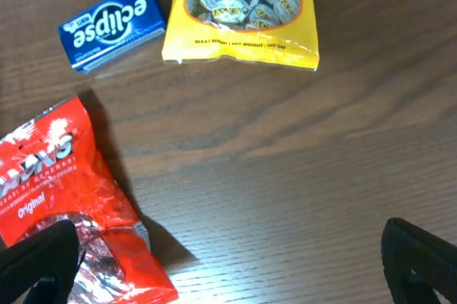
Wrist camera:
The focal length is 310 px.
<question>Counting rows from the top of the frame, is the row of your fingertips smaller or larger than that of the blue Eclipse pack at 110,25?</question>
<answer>Larger</answer>
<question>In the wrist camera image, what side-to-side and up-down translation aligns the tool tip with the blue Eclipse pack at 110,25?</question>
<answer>84 millimetres left, 46 millimetres up</answer>
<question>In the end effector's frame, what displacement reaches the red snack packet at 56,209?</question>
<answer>119 millimetres left, 70 millimetres down, 102 millimetres forward</answer>
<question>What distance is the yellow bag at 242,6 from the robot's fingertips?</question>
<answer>About 168 millimetres</answer>
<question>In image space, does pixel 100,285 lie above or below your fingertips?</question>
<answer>Below</answer>
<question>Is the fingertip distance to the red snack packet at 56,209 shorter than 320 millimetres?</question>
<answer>Yes</answer>
